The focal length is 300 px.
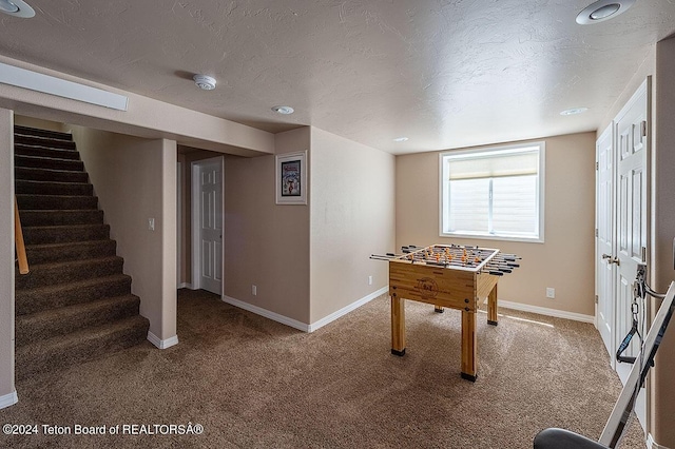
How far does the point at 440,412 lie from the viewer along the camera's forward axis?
201cm

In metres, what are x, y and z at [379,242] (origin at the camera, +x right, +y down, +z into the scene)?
(0.63, 0.28, 4.62)

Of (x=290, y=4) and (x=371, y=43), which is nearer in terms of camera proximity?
(x=290, y=4)

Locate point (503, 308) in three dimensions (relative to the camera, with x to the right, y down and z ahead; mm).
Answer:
(2217, 1119, 4055)

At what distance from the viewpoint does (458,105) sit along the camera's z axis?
260 cm

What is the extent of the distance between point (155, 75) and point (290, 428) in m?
2.43

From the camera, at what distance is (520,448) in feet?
5.63

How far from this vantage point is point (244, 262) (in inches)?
158

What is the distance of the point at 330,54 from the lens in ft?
5.80

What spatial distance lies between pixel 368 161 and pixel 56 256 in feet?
12.5

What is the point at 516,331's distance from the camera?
130 inches

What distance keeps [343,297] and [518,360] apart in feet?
6.41

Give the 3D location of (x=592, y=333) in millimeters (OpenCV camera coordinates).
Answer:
(2707, 1160, 3229)

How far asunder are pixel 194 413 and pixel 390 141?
349 cm

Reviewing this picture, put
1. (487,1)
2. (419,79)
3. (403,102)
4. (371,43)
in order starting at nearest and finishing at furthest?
(487,1) → (371,43) → (419,79) → (403,102)

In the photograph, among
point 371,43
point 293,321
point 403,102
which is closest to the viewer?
point 371,43

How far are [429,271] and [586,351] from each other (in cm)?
175

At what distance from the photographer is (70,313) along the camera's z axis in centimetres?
279

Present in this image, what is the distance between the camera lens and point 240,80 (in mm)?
2121

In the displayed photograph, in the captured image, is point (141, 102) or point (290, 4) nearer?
point (290, 4)

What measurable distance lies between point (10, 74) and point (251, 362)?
2544mm

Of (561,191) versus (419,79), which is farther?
(561,191)

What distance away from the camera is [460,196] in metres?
4.47
